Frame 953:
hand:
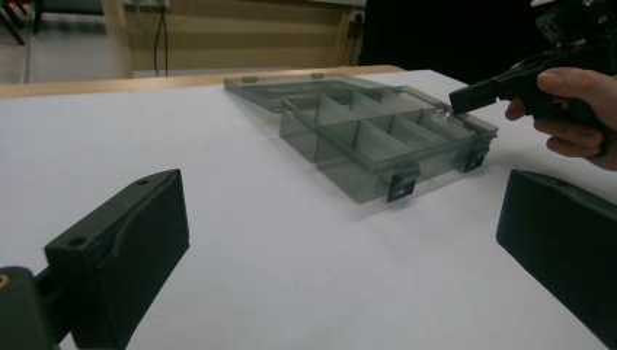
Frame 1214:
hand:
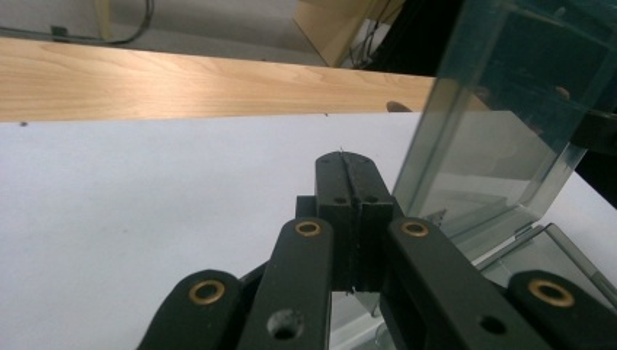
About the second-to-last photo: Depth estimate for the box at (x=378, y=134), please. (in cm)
I'd say 28.2 cm.
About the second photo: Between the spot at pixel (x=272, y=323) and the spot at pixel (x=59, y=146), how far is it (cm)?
Just about 16.6 cm.
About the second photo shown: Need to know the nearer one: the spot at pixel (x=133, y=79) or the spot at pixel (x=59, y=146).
The spot at pixel (x=59, y=146), by the look of it.
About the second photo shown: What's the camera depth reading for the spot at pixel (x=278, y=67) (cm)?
I'd estimate 33.6 cm.
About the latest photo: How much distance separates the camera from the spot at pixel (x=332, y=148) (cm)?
Depth: 25.2 cm.
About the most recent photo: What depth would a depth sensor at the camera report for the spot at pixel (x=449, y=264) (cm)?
About 6.1 cm from the camera.
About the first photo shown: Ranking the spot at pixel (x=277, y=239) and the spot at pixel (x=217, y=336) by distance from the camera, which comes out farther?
The spot at pixel (x=277, y=239) lies farther out.
